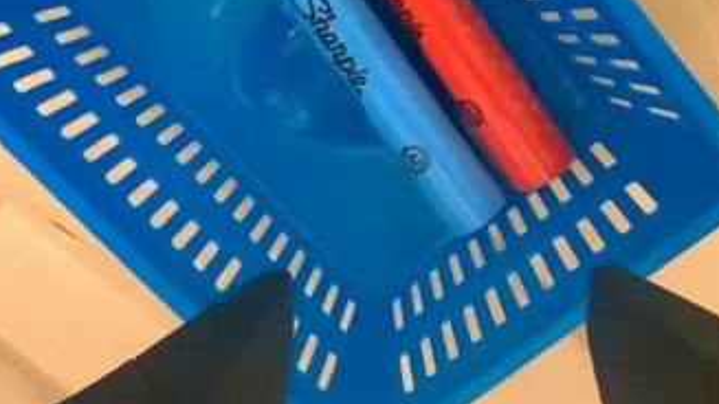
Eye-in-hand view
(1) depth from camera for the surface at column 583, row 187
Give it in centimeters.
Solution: Roughly 17.9 cm.
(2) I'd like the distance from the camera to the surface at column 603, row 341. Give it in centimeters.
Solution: Roughly 9.8 cm.
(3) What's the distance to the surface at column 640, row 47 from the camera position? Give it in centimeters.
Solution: Roughly 13.4 cm.
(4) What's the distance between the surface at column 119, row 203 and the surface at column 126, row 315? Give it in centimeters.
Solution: Roughly 7.8 cm.
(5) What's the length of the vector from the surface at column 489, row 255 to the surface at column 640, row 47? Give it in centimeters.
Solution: Roughly 7.3 cm.
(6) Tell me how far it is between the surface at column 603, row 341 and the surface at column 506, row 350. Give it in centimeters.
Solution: Roughly 6.2 cm.
